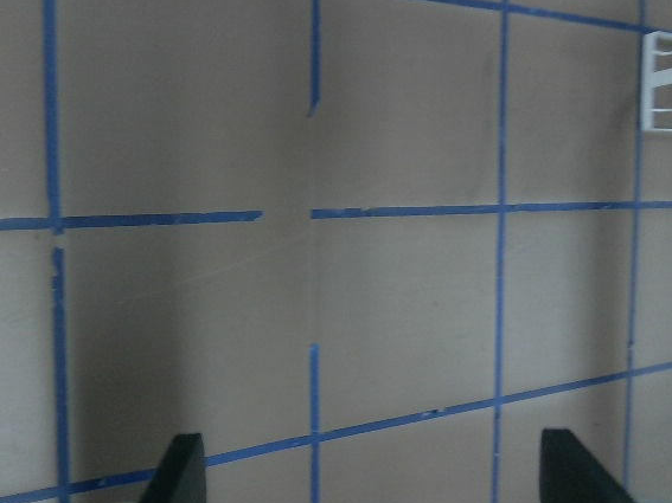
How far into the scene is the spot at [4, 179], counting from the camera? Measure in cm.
45.3

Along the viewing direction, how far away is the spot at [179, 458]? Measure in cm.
13.0

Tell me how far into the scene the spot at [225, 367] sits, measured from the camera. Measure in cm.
54.1

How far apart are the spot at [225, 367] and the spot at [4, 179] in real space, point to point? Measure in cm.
25.9

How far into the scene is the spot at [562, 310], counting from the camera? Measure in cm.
72.8

